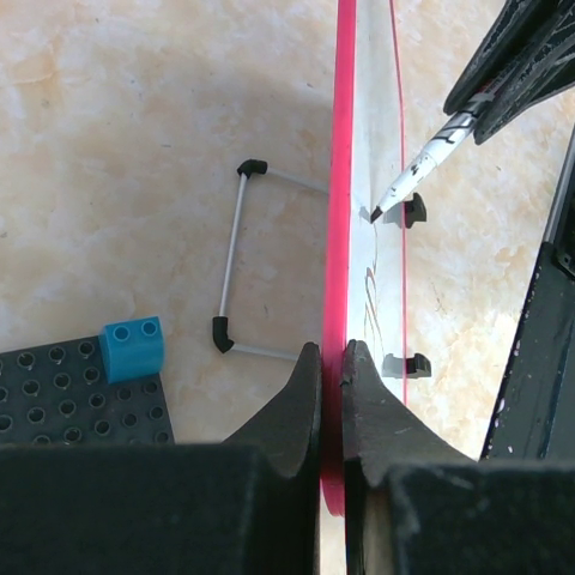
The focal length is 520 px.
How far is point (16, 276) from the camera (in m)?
0.317
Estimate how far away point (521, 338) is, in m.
0.518
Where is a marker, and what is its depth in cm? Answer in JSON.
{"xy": [449, 137], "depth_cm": 20.9}
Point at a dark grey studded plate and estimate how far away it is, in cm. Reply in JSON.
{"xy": [26, 395], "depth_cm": 29.0}
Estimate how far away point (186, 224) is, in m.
0.380
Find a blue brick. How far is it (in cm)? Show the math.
Location: (132, 346)
Edges: (102, 355), (163, 344)
Size in the image = sqrt((163 - 102)**2 + (355 - 344)**2) = 62 px
True size ~ 3.4 cm
Depth = focal length * true size / size in the image = 520 * 3.4 / 62 = 28.5 cm
